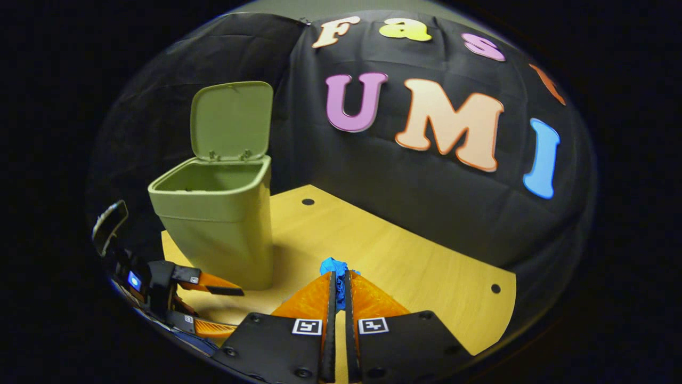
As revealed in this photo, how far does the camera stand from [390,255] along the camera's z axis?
1.602 feet

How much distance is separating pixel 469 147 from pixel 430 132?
14.1 centimetres

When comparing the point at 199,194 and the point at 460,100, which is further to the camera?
the point at 460,100

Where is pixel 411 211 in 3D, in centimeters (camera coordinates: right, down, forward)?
(26.6, 6.0, 59.8)

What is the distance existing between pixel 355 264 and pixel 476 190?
0.459 metres

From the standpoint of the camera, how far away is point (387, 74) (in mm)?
445

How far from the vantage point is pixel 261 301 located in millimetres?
278

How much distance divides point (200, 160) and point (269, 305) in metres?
0.415

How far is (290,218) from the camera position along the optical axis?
624 mm

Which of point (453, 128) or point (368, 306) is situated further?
point (453, 128)

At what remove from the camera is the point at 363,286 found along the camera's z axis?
10.8 centimetres

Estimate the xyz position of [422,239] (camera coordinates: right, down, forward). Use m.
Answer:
(0.318, 0.185, 0.579)

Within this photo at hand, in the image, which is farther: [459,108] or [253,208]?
[459,108]

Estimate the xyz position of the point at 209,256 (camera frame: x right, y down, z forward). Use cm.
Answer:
(-22.4, 11.5, 20.5)

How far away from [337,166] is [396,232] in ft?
1.383

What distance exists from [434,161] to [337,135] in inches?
16.79

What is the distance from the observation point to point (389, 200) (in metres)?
0.647

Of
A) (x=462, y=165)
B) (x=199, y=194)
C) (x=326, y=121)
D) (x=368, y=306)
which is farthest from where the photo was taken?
(x=326, y=121)

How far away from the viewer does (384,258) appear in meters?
0.473

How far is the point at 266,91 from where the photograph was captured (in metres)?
0.246

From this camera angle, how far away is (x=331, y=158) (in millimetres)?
773

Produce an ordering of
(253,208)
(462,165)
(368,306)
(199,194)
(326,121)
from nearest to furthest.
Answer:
1. (368,306)
2. (199,194)
3. (253,208)
4. (462,165)
5. (326,121)

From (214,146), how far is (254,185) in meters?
0.236
